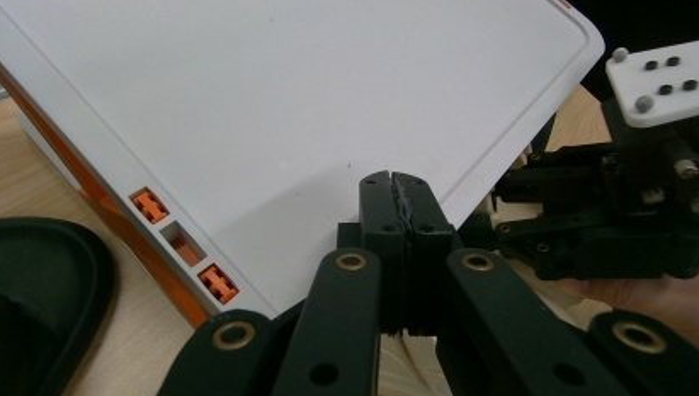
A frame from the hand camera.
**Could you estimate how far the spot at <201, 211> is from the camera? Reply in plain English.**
Its depth is about 10.1 centimetres.

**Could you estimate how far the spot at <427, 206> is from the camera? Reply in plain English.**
Its depth is about 8.7 centimetres.

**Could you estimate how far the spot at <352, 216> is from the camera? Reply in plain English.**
Its depth is about 11.1 centimetres.

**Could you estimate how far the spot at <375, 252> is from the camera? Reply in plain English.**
Its depth is about 7.8 centimetres.

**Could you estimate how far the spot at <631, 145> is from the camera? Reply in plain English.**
Its depth is about 15.7 centimetres.

